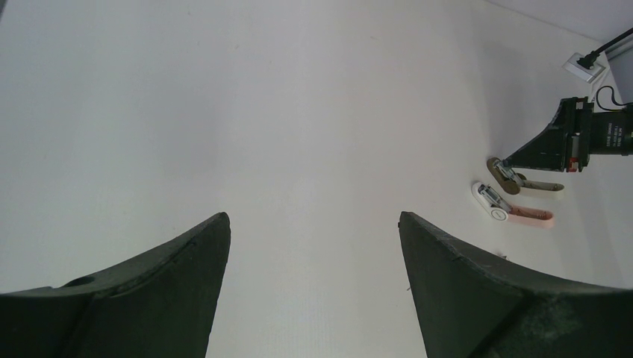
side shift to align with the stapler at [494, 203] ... 10.4 in right.
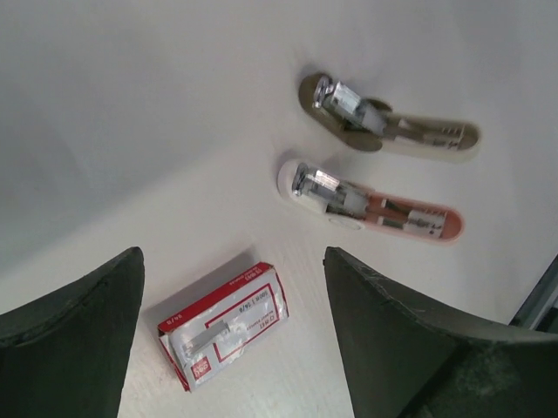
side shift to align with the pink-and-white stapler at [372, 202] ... 3.4 in right.
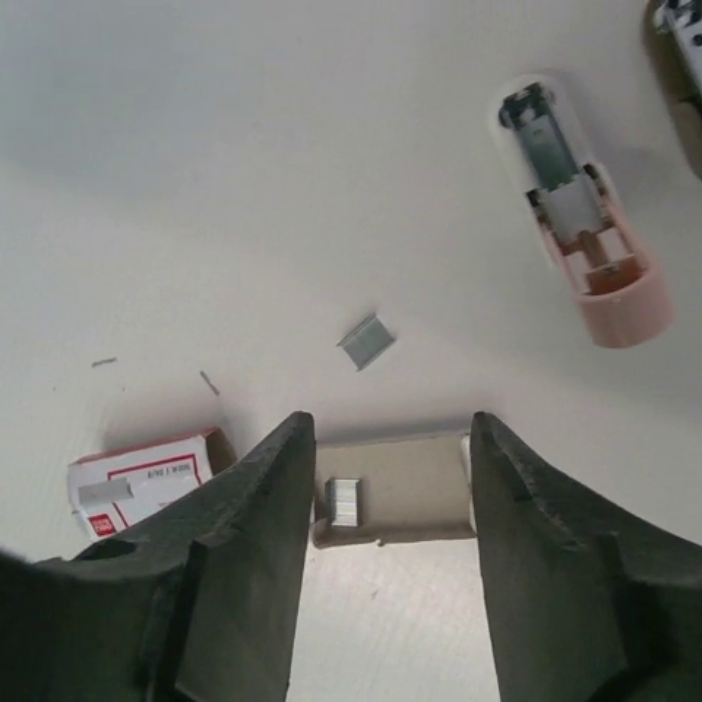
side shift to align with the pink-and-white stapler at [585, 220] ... 2.3 in right.
